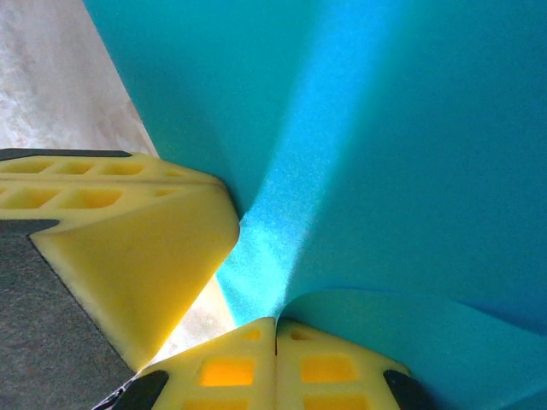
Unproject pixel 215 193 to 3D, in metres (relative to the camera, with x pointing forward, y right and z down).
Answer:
(0.078, -0.013, -0.004)

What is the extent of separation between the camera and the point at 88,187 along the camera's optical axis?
0.073 metres

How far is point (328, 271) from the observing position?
0.068m

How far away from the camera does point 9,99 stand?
9.94 inches

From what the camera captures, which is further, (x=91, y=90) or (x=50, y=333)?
(x=91, y=90)

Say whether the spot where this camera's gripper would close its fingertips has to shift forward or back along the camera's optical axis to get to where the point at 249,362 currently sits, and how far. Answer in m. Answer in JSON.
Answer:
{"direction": "back", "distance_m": 0.025}

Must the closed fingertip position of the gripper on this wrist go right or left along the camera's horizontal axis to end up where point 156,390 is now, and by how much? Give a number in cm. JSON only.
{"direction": "left", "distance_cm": 2.1}

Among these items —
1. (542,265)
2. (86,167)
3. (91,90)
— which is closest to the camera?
(542,265)

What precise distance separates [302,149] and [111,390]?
63mm

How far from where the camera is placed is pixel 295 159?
0.063 m

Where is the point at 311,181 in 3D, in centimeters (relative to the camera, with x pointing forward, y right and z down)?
(6.2, 0.7, -0.5)

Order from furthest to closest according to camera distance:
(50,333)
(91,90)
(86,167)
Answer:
(91,90) → (86,167) → (50,333)

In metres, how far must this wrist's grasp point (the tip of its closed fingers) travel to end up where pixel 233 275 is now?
0.021

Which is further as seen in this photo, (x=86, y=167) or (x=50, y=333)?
(x=86, y=167)

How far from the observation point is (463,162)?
42mm

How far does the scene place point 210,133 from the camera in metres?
0.079

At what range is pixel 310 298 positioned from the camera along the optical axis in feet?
0.252

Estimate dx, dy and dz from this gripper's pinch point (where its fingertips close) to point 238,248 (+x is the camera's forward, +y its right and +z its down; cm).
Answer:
(0.0, -1.0, -2.4)

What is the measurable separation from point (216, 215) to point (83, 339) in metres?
0.036

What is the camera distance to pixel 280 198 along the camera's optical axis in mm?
70

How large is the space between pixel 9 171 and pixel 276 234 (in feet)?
0.227

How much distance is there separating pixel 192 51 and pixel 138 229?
0.130ft

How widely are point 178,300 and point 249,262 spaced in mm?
24

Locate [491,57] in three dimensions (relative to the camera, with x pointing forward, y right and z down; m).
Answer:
(0.036, 0.024, -0.017)

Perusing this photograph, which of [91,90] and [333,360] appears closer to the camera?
[333,360]

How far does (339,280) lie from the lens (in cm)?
6.7

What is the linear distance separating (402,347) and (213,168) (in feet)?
0.191
